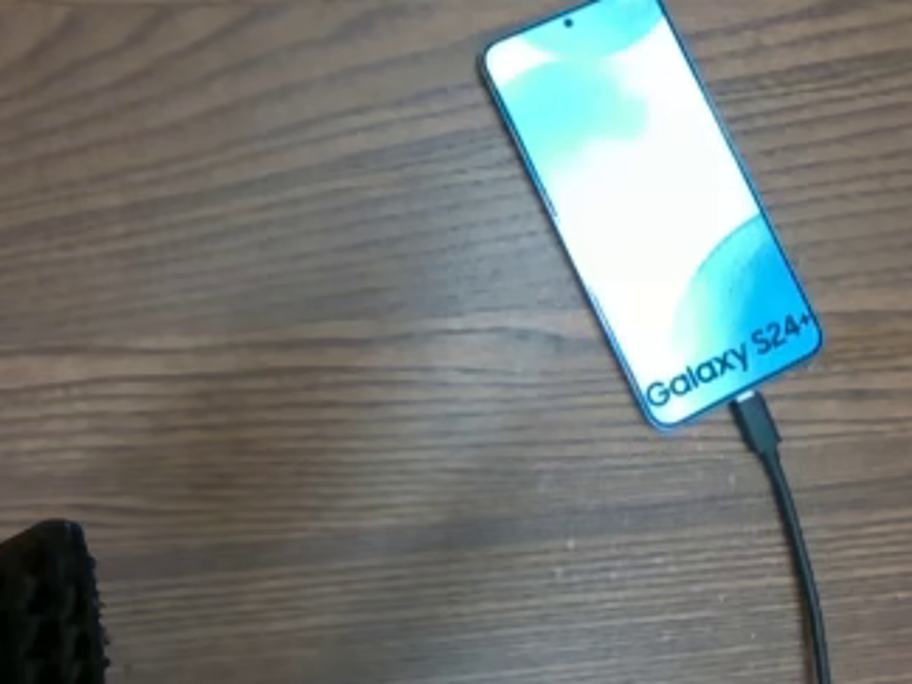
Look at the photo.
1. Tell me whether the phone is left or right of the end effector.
right
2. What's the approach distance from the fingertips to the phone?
9.6 inches
